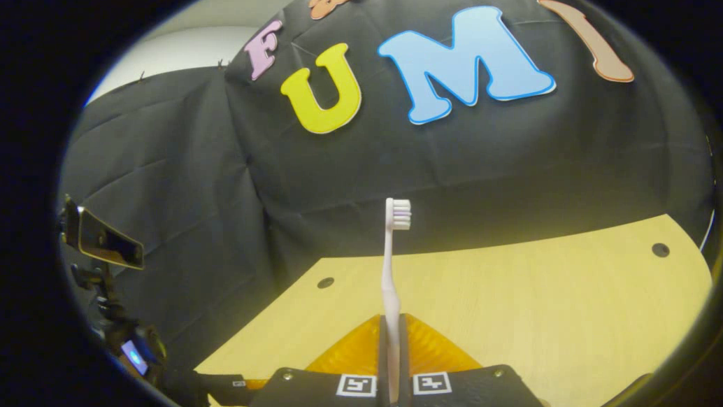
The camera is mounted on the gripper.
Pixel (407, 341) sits 9.5 centimetres from the camera.
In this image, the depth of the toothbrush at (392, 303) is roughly 13.3 centimetres.
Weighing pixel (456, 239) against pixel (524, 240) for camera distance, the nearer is pixel (524, 240).
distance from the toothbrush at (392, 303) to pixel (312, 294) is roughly 48.1 centimetres
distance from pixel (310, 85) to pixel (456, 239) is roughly 72.2 centimetres
